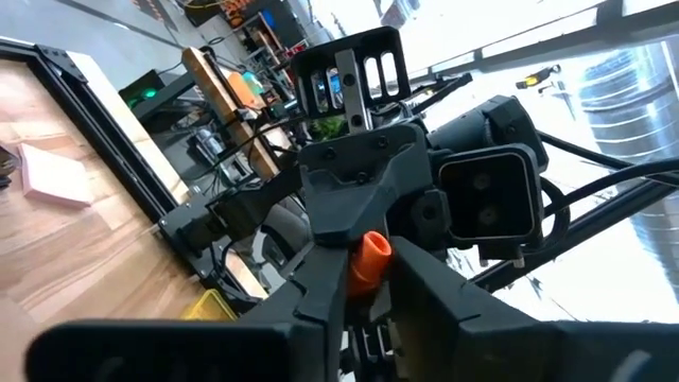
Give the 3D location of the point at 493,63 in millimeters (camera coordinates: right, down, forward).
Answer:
(1141, -979, 2559)

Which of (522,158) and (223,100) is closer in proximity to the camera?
(522,158)

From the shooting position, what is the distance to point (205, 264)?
2.032 feet

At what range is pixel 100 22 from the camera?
276.5 centimetres

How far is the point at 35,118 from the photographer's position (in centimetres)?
47.8

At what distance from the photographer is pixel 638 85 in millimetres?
2029

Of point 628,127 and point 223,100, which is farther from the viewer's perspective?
point 628,127

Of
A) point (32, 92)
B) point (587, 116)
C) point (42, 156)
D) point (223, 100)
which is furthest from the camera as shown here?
point (587, 116)

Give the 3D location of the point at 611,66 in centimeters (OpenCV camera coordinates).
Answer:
(168.4, -79.5, 211.8)

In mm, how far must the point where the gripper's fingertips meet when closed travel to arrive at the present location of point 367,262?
12

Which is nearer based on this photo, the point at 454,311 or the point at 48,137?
the point at 454,311

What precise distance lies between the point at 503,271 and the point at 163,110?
1803mm

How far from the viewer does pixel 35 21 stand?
203.5 centimetres

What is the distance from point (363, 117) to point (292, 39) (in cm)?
521.6

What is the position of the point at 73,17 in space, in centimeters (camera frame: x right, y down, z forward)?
(-193.6, -127.3, 245.6)

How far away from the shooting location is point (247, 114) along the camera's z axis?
1.68 meters

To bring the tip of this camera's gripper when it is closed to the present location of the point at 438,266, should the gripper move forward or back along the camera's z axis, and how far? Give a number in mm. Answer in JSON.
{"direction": "back", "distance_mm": 28}

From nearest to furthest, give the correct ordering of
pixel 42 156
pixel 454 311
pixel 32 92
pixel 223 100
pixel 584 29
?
pixel 454 311
pixel 42 156
pixel 32 92
pixel 223 100
pixel 584 29

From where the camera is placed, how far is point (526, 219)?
7.50 inches

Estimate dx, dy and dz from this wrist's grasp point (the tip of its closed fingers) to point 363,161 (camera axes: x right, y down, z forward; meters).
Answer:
(0.002, -0.036, 0.077)

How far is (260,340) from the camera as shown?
0.112ft

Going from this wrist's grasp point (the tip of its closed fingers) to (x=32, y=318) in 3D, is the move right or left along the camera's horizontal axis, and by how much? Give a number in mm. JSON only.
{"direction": "left", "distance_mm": 317}

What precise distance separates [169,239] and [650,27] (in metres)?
2.07

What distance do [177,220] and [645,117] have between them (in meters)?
2.64

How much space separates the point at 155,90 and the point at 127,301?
1.76m

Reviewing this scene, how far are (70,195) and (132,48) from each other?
10.820 ft

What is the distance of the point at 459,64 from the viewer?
9.841 ft
